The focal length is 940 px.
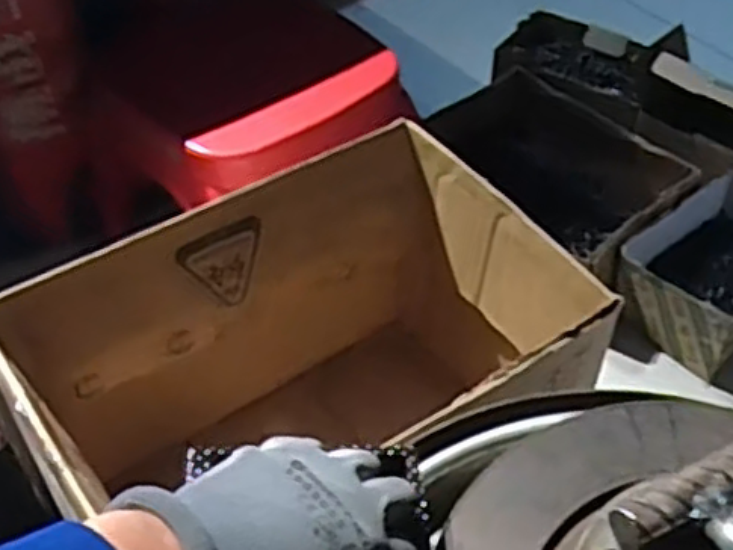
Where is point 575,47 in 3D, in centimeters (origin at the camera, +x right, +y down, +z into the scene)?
(25.0, -27.3, 111.2)

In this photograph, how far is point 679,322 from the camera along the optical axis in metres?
0.908

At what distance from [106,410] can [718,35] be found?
37.78 inches

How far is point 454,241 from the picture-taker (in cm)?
79.1

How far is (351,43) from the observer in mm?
1050

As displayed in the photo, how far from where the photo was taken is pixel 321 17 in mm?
1019

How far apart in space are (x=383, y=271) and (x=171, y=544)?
525 millimetres

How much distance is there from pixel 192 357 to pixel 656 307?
45.5cm

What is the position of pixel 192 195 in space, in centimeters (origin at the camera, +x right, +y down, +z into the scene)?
(-14.1, -6.4, 76.6)

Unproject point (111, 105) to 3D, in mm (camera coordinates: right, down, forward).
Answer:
(-247, -165, 920)

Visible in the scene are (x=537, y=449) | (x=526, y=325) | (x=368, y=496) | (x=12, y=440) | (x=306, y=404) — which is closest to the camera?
(x=368, y=496)

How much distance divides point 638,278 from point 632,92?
25.1cm

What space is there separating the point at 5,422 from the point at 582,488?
15.81 inches

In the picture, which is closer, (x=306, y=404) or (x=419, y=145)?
(x=419, y=145)

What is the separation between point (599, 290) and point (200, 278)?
306 mm

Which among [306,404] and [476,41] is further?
[476,41]

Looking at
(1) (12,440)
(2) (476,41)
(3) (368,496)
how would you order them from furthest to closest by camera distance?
1. (2) (476,41)
2. (1) (12,440)
3. (3) (368,496)

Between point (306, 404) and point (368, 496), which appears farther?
point (306, 404)

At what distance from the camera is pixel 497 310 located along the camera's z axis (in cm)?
78.5

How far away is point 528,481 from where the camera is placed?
1.574 feet

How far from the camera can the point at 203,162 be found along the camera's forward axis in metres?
0.779

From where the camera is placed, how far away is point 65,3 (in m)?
0.818

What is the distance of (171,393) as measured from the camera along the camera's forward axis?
2.618ft
